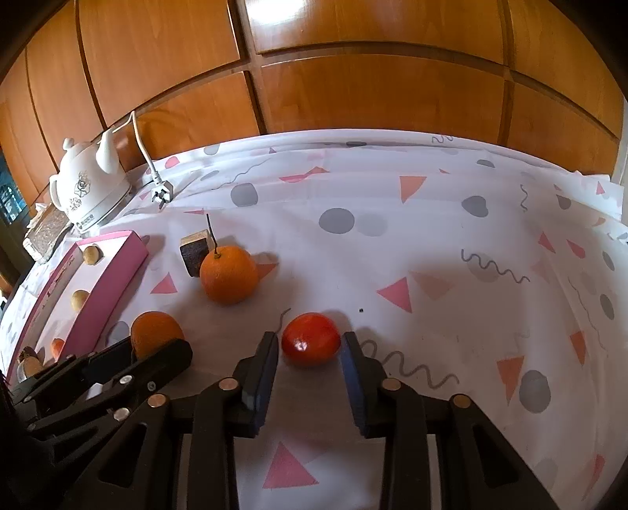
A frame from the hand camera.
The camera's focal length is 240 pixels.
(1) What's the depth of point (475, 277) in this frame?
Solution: 5.8 inches
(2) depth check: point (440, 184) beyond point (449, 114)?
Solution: No
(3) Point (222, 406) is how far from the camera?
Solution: 2.6 inches
